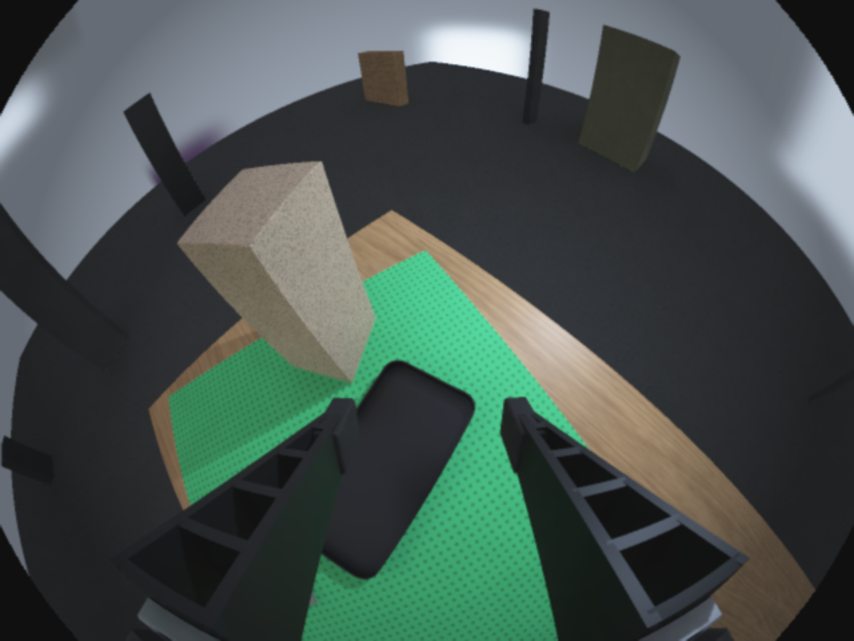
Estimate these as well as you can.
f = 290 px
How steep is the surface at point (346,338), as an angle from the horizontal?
Roughly 90 degrees
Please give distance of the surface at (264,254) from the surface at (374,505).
Roughly 9 inches
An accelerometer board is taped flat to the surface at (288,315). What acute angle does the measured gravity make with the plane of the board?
Roughly 0 degrees
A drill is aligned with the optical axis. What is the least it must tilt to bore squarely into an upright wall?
Roughly 59 degrees
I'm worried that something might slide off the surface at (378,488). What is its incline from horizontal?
Roughly 0 degrees
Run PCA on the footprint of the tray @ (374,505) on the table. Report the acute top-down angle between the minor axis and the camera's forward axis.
Roughly 60 degrees
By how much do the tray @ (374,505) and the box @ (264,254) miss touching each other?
Roughly 1 inch
